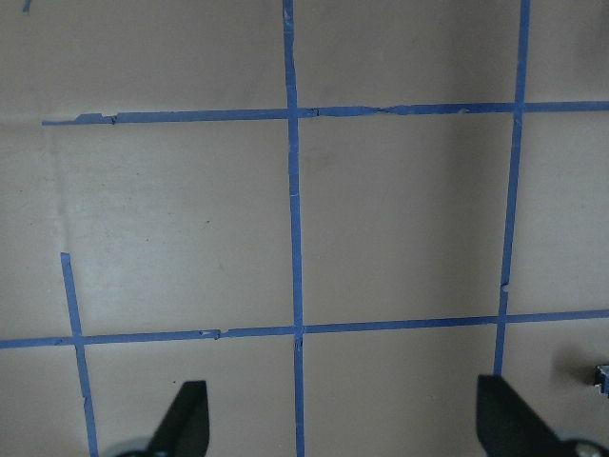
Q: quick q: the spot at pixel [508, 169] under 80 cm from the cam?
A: Yes
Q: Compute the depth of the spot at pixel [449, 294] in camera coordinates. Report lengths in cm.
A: 51.1 cm
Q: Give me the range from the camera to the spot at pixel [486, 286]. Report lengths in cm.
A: 51.1 cm
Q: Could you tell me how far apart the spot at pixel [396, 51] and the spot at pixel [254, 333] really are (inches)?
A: 13.4 in
